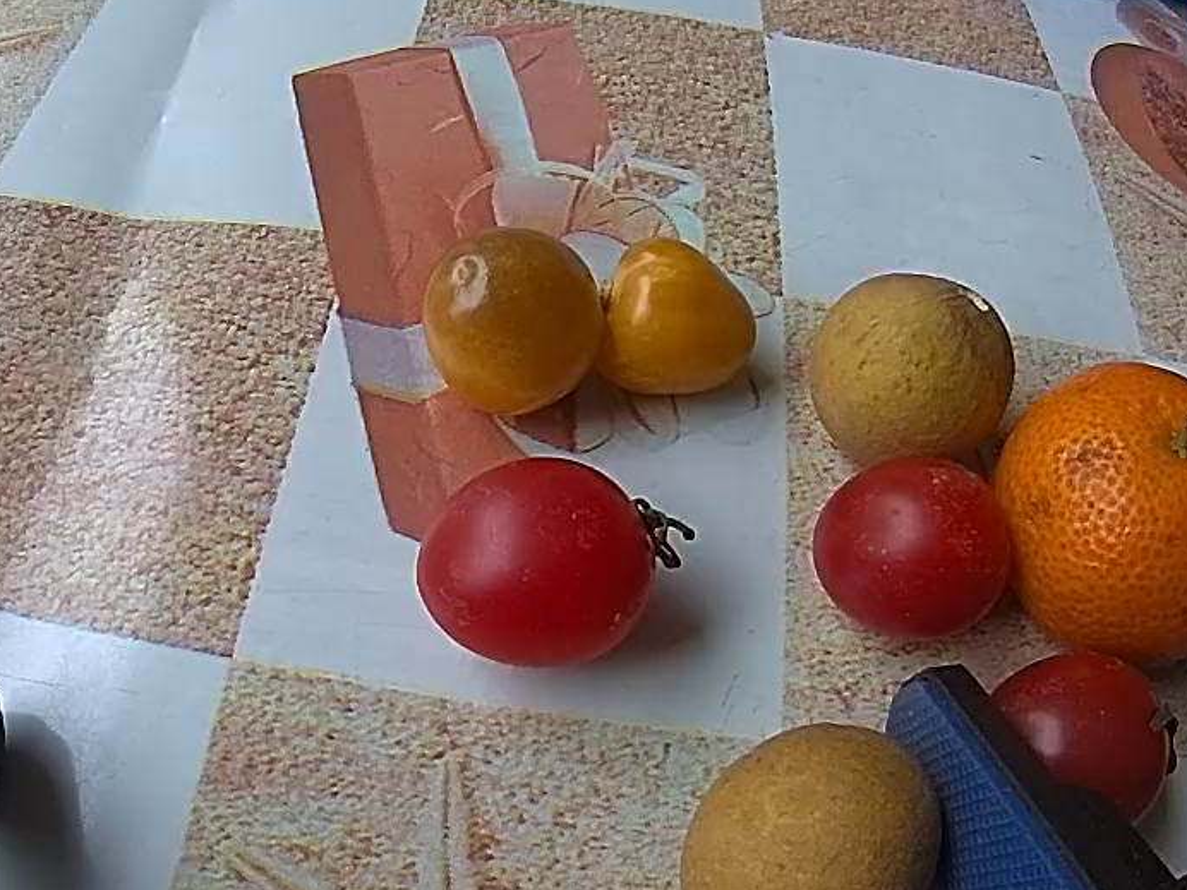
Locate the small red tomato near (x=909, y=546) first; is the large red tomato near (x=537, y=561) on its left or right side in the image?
Left.
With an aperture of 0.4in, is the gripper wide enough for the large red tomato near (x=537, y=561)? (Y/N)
N.
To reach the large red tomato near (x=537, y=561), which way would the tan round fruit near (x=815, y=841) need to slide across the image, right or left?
Left.
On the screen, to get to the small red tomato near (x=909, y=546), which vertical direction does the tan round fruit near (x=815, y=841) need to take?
Up.
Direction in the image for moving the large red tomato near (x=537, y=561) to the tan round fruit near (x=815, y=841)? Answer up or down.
Down.
